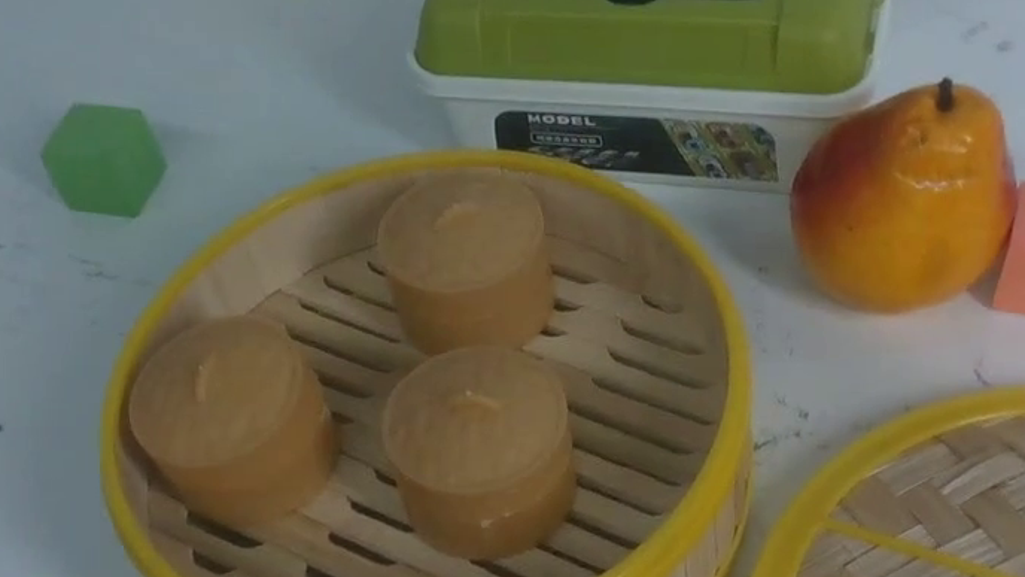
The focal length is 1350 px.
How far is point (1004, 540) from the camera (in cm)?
43.2
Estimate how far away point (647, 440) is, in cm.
48.5
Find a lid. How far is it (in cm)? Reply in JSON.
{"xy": [475, 422], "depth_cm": 43.5}
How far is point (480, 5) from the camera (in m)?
0.543
